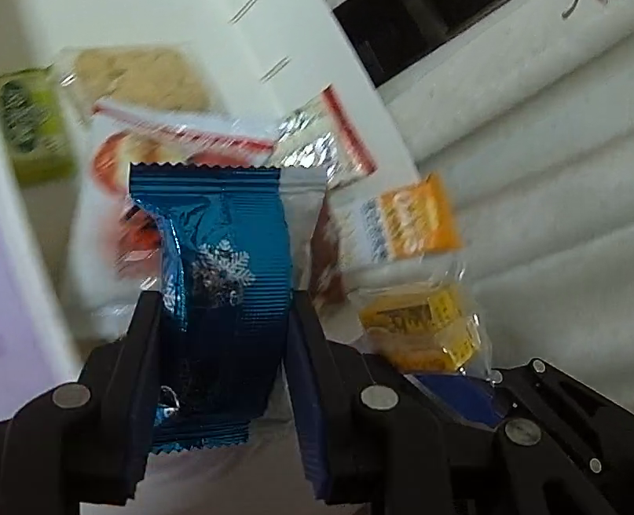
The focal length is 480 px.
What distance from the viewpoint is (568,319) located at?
0.333 m

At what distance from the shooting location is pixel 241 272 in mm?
105

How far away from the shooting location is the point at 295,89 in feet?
1.169

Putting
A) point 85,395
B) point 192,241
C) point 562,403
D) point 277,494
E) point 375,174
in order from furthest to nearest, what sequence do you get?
1. point 375,174
2. point 277,494
3. point 562,403
4. point 192,241
5. point 85,395

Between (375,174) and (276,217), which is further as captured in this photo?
(375,174)

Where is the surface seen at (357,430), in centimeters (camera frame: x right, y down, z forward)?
(0.8, 3.0, 7.9)

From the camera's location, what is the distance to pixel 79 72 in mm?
247

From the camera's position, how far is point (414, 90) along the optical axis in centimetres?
31.6

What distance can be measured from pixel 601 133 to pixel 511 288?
0.136 metres

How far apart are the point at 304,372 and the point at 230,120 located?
174 millimetres

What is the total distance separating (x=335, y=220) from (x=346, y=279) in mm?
40

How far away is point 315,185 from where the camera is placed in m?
0.124

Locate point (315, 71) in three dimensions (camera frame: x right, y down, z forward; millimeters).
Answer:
(2, -135, 338)

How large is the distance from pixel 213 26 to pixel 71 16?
4.80 inches

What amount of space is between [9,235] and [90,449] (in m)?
0.161

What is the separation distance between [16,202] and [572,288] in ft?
1.149

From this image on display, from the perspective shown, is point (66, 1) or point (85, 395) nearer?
point (85, 395)

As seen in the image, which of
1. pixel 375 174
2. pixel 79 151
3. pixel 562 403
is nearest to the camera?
pixel 562 403

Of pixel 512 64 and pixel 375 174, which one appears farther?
pixel 375 174

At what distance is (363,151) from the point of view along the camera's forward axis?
0.337 meters

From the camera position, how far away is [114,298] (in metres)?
0.191

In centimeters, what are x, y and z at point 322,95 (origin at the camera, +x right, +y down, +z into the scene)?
(0.6, -11.6, 33.6)

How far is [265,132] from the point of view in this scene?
23.6 cm
